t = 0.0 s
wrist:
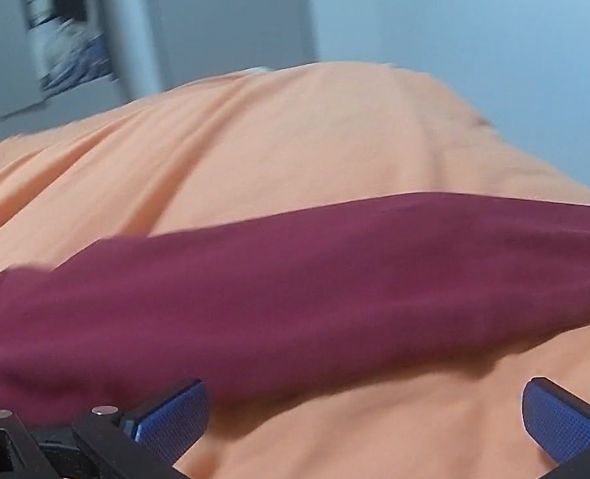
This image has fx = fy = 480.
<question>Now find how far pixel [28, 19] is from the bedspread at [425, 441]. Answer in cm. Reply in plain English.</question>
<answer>The segment joining the bedspread at [425, 441] and pixel [28, 19] has a length of 282.8 centimeters.</answer>
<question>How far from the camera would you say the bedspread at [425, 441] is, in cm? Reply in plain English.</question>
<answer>In camera coordinates, the bedspread at [425, 441] has a depth of 17.6 centimeters.</answer>
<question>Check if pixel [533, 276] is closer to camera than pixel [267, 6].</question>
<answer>yes</answer>
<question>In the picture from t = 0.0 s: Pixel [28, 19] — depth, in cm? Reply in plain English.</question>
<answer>Pixel [28, 19] is at a depth of 217.4 centimeters.</answer>
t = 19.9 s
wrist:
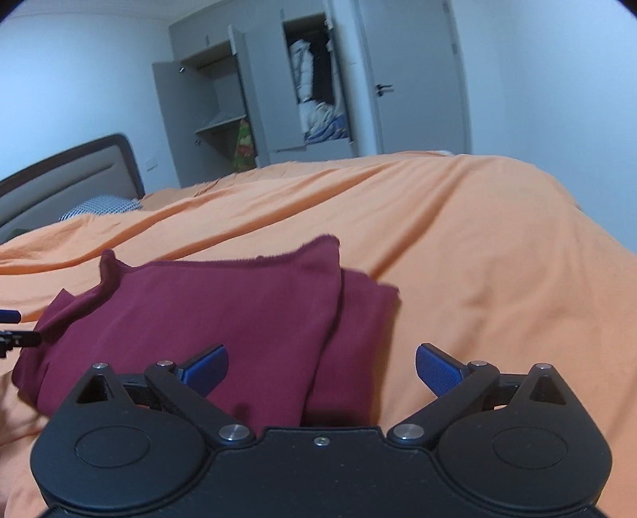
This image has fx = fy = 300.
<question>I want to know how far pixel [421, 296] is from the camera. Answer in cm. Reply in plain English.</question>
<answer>Looking through the camera, pixel [421, 296] is about 27.3 centimeters away.</answer>
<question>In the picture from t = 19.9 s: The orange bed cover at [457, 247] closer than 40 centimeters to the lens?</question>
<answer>yes</answer>
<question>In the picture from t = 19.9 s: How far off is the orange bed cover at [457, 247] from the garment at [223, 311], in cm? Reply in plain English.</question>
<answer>Measured point to point, the garment at [223, 311] and the orange bed cover at [457, 247] are 26.4 centimeters apart.</answer>
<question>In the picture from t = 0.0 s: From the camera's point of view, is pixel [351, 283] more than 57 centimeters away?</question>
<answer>no</answer>
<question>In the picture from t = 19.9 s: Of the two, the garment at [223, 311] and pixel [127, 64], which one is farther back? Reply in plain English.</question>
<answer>Of the pair the garment at [223, 311] and pixel [127, 64], the one farther out is pixel [127, 64].</answer>
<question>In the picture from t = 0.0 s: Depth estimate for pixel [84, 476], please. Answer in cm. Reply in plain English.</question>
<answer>The distance between the camera and pixel [84, 476] comes out to 8.4 centimeters.</answer>
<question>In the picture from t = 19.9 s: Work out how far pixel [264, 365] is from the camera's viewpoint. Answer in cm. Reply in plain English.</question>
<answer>Pixel [264, 365] appears at a camera distance of 20.3 centimeters.</answer>
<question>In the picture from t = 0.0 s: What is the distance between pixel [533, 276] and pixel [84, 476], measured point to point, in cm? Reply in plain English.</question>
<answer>Straight-line distance, pixel [533, 276] to pixel [84, 476]: 21.5 centimeters.</answer>
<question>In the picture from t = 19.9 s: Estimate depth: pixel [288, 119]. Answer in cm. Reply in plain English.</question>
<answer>In camera coordinates, pixel [288, 119] has a depth of 250.9 centimeters.</answer>
